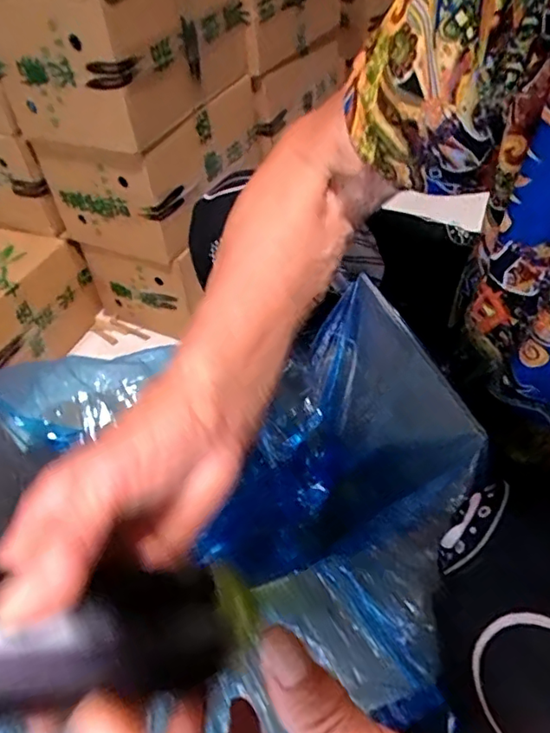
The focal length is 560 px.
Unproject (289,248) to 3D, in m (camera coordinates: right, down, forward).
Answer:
(0.008, -0.069, 0.324)

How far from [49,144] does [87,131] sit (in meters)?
0.098

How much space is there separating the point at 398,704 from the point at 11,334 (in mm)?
734

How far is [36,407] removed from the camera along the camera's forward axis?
43.0cm

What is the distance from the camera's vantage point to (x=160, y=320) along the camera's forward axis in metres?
0.956

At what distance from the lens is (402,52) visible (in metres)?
0.289

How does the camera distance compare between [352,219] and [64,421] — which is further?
[64,421]

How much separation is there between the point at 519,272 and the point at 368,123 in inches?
4.78

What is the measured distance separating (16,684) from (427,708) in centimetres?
25.7

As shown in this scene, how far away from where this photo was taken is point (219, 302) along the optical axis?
295 millimetres

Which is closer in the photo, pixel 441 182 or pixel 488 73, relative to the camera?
pixel 488 73

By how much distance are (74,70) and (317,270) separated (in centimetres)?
50.9

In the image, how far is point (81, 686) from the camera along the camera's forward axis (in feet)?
0.664

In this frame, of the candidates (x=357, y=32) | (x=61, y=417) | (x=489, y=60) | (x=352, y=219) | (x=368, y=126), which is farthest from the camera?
(x=357, y=32)

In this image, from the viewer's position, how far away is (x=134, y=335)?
3.276 ft

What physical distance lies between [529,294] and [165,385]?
0.209 metres

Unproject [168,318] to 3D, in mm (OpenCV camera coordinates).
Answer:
(-183, -83, 944)

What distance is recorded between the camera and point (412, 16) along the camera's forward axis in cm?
27.9

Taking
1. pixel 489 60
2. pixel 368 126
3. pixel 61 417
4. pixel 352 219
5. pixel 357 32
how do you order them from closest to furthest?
pixel 489 60, pixel 368 126, pixel 352 219, pixel 61 417, pixel 357 32

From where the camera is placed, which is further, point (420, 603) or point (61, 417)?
point (61, 417)

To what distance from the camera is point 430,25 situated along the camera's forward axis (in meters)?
0.272

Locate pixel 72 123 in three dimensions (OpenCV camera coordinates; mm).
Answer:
(-264, -317, 709)

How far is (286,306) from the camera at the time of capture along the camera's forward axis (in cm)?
31.6
